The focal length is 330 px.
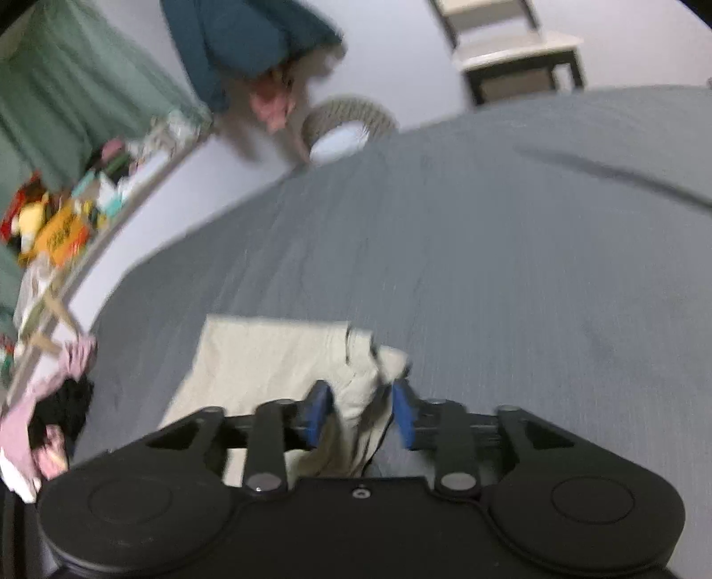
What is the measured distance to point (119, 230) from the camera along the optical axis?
0.860 metres

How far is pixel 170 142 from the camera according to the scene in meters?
1.070

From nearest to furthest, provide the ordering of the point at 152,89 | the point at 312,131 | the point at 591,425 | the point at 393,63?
1. the point at 591,425
2. the point at 152,89
3. the point at 393,63
4. the point at 312,131

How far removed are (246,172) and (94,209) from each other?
2.382 ft

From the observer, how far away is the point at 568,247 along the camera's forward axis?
18.8cm

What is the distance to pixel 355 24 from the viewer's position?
1.006m

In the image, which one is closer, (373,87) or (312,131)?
(373,87)

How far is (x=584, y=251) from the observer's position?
0.180 metres

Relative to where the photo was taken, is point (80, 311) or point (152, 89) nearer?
point (80, 311)

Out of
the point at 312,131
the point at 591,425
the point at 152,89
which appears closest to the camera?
the point at 591,425

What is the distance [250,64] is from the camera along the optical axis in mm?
914

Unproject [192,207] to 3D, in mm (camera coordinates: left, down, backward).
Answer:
(661, -393, -1120)

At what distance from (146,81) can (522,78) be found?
4.576 feet

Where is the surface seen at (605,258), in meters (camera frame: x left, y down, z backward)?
(-0.155, -0.032, -0.168)

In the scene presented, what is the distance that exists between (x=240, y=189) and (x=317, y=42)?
0.728 meters

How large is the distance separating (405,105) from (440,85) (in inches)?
7.49

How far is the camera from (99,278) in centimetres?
78.4

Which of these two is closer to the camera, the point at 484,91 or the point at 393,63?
the point at 484,91

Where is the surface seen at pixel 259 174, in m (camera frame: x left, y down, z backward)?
(0.492, -0.641, -1.431)

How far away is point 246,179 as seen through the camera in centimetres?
136.0

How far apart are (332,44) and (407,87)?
1.262ft

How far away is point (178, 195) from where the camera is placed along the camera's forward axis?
3.489 ft

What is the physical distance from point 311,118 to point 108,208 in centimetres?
102.0
